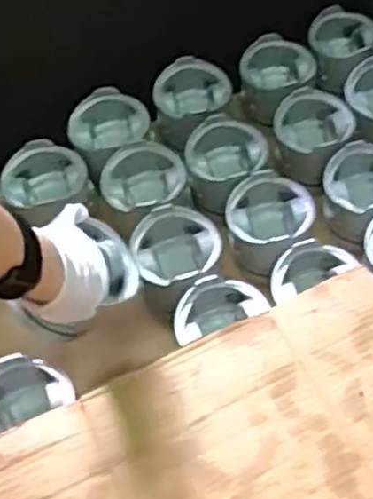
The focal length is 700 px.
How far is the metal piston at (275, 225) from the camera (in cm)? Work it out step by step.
Endpoints: (269, 174), (269, 276)
Actual size ≈ 12.3 cm
Apparent size = 276 - 174 = 102 px
Distance from the camera = focal length · actual size / apparent size = 700 · 12.3 / 102 = 84.4 cm
